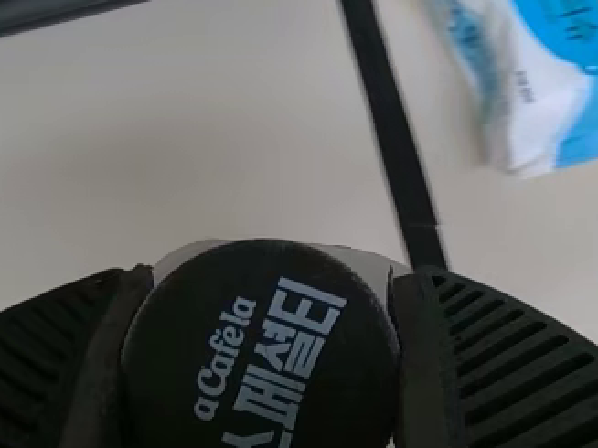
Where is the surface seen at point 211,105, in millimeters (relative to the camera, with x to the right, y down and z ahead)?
(-45, -62, 378)

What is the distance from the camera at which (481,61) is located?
0.343 metres

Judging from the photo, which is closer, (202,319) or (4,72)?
(202,319)

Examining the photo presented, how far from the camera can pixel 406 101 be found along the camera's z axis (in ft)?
1.210

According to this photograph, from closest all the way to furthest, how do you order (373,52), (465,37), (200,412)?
(200,412), (465,37), (373,52)

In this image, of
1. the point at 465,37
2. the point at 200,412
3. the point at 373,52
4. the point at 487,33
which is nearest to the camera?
the point at 200,412

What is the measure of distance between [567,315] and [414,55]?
154mm

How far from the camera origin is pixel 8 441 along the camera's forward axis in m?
0.078

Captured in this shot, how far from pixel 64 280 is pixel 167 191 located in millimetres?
66

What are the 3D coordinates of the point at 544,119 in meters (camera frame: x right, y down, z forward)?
(0.107, -0.045, 0.310)

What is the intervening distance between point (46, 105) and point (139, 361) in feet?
1.063

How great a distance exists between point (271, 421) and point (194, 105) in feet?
1.001

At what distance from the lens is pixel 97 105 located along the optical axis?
383mm

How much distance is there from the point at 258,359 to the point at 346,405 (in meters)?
0.013

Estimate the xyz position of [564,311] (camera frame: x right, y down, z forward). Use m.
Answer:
(0.123, 0.041, 0.328)

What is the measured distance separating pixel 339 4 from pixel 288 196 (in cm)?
11.4

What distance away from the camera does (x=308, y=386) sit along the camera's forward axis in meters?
0.091

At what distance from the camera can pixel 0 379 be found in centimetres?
8.9

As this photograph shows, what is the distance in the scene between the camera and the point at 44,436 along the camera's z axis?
0.259 ft

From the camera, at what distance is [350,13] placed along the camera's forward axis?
0.389 metres

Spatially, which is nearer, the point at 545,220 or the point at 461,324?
the point at 461,324

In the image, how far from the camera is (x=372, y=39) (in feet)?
1.255

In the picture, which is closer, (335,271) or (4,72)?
(335,271)
